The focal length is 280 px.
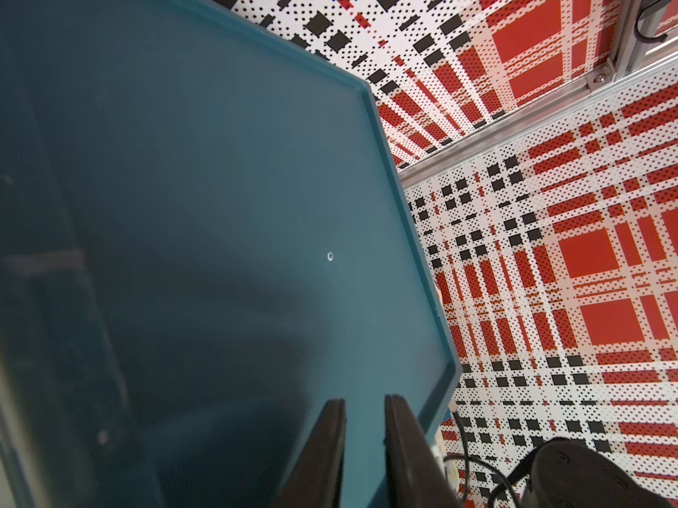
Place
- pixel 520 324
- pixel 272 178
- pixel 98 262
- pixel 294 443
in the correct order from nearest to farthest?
pixel 98 262 → pixel 294 443 → pixel 272 178 → pixel 520 324

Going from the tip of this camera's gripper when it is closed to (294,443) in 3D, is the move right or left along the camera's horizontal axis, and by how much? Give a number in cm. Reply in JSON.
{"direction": "left", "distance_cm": 2.1}

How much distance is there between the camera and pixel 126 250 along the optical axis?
0.072m

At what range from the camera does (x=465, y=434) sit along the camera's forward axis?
615 millimetres

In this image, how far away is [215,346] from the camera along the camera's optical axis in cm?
8.0

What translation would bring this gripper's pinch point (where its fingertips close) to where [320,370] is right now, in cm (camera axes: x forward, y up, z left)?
(1.0, 1.0, 1.4)

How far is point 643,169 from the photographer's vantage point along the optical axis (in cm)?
41.6

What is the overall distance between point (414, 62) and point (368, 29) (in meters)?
0.084

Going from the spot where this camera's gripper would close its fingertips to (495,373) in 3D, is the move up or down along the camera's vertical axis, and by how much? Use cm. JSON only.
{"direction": "down", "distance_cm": 18.4}

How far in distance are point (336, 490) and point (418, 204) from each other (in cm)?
64.7

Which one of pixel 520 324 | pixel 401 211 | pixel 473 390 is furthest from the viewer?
pixel 473 390

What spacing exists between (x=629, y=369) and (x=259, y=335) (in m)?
0.636

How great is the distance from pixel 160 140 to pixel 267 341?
6.4 centimetres

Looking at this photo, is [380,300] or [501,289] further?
[501,289]

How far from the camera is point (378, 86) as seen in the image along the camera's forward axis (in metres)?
0.388

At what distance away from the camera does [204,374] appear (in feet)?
0.249

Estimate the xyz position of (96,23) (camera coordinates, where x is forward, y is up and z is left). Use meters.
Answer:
(0.082, 0.059, 0.065)

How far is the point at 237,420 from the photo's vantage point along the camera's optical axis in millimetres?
79

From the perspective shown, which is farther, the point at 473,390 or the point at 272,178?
the point at 473,390

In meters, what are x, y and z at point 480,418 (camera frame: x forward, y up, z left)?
(0.593, -0.331, -0.306)

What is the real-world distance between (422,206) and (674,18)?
44.8 centimetres

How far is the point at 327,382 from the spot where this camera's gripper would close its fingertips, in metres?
0.017

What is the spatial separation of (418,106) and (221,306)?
18.13 inches

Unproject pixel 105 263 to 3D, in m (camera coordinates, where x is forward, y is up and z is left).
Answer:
(0.068, -0.002, 0.052)

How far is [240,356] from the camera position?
84 mm

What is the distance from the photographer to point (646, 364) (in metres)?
0.425

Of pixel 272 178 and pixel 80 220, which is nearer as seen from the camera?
pixel 80 220
